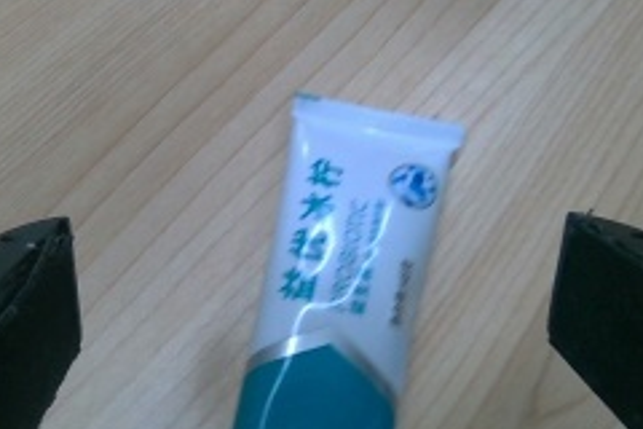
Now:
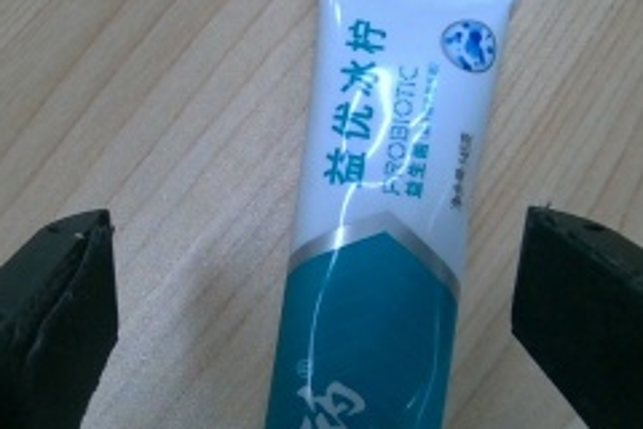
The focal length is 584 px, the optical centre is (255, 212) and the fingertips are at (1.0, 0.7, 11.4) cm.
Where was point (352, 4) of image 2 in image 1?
[317, 144]
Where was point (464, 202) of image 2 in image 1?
[407, 321]
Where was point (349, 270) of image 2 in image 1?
[297, 376]
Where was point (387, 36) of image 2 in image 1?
[343, 173]
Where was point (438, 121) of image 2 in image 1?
[382, 250]
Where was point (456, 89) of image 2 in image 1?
[400, 222]
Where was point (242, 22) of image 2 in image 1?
[225, 154]
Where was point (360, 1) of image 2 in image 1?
[323, 143]
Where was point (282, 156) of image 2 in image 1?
[251, 271]
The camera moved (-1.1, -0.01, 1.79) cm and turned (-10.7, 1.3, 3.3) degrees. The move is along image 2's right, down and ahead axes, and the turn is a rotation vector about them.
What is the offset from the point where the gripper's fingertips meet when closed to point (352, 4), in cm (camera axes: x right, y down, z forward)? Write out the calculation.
Same point in image 1: (317, 144)
Lens distortion: small
Without the rotation = (317, 144) rotated by (10.7, -1.3, -3.3) degrees = (298, 27)
Shift in x = 298 - 352 = -54 px
Pixels from centre = 298 - 255 = 43 px
Depth = (focal length * move right - pixels from centre * move ahead) / shift = (584 * (-1.1) - 43 * 1.79) / (-54) = (-642.4 - 76.97) / (-54) = -719.37 / (-54) = 13.3 cm
Right of the camera = (x - centre x) * depth / focal length = (352 - 255) * 13.3 / 584 = 2.2 cm
Down from the camera = (y - centre y) * depth / focal length = (4 - 212) * 13.3 / 584 = -4.7 cm
Offset = (right, down, depth) - fingertips = (2.2, -4.7, 13.3) - (1.0, 0.7, 11.4) = (1.2, -5.4, 1.9) cm
If I closed now, would that point be between the fingertips? no
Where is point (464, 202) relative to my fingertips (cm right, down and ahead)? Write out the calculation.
Same point in image 1: (407, 321)
Lens distortion: small
Without the rotation = (407, 321) rotated by (10.7, -1.3, -3.3) degrees = (393, 202)
Shift in x = 393 - 464 = -71 px
Pixels from centre = 393 - 255 = 138 px
Depth = (focal length * move right - pixels from centre * move ahead) / shift = (584 * (-1.1) - 138 * 1.79) / (-71) = (-642.4 - 247.02) / (-71) = -889.42 / (-71) = 12.5 cm
Right of the camera = (x - centre x) * depth / focal length = (464 - 255) * 12.5 / 584 = 4.5 cm
Down from the camera = (y - centre y) * depth / focal length = (202 - 212) * 12.5 / 584 = -0.2 cm
Offset = (right, down, depth) - fingertips = (4.5, -0.2, 12.5) - (1.0, 0.7, 11.4) = (3.5, -0.9, 1.1) cm
If I closed now, would that point be between the fingertips? maybe
